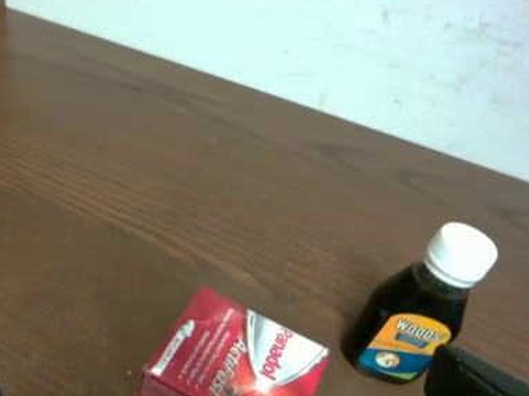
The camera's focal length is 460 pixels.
**Question:** Answer up or down. In the frame, which way is the red box at (233, 370) from the white cap at (459, 258)?
**Answer:** down

**Question:** Horizontally, is the gripper on the left of the bottle?
**Answer:** yes

**Question:** Judging by the photo, is the bottle more to the left or more to the right than the red box at (233, 370)?
**Answer:** right

**Question:** As the image shows it, is the red box at (233, 370) left or right of the white cap at (459, 258)?
**Answer:** left

**Question:** Suppose the gripper extends 0.079 m forward. Do the fingertips end up beyond the point level with the white cap at (459, 258)?
**Answer:** no

